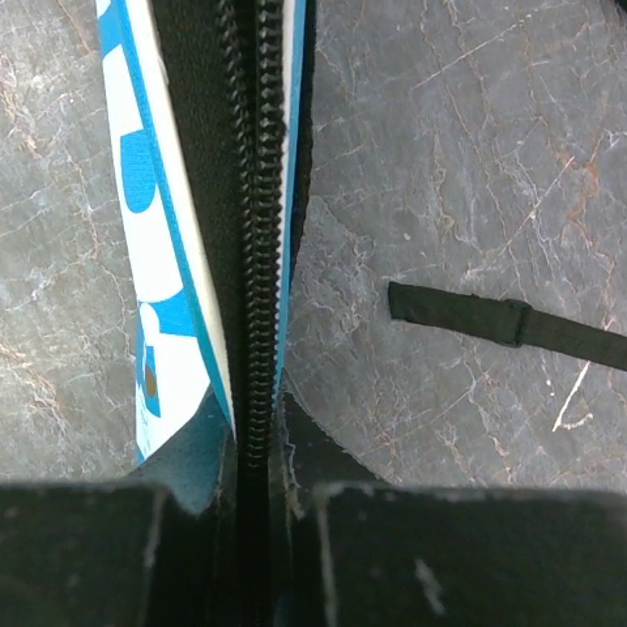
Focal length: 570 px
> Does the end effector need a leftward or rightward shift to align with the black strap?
right
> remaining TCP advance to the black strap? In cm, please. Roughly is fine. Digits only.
10
